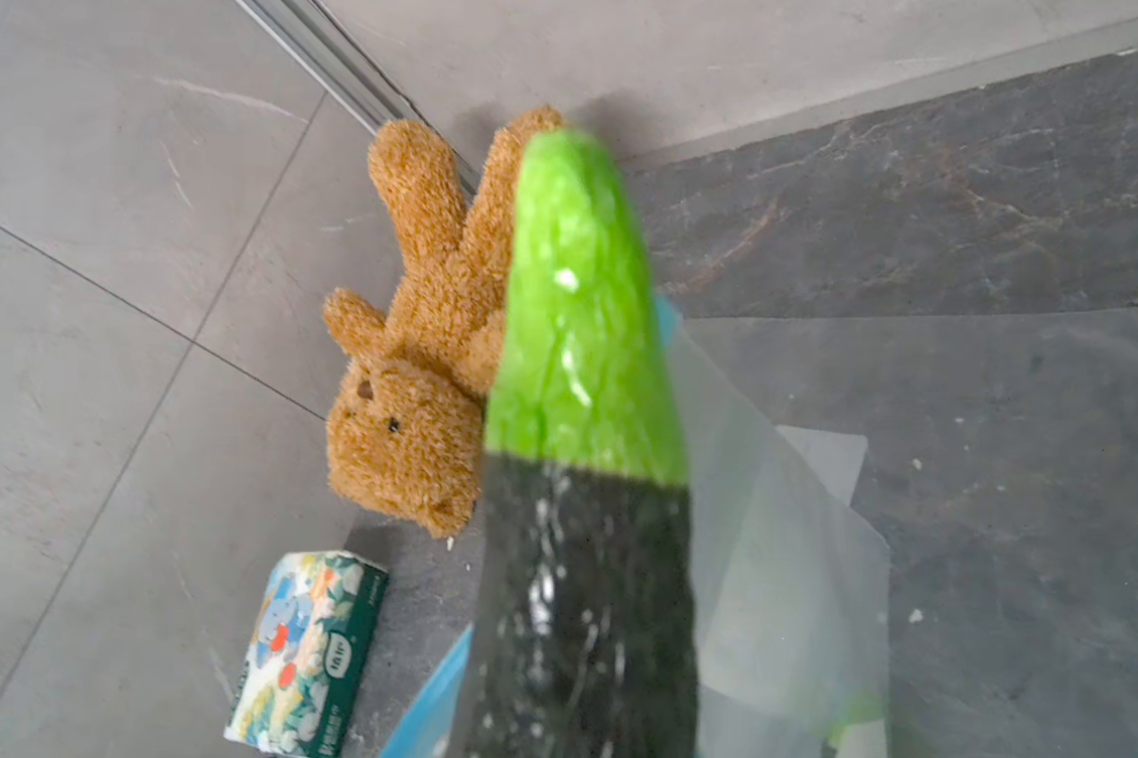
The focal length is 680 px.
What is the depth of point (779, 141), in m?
0.47
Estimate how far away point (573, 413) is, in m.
0.07
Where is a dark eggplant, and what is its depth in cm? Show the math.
Pixel: (590, 577)
Endpoints: (478, 590), (692, 594)
Apparent size = √((692 − 478)² + (594 − 590)²) = 214 px
True size ≈ 2.3 cm
Depth = focal length × true size / apparent size = 680 × 2.3 / 214 = 7.3 cm
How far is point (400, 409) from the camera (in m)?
0.49
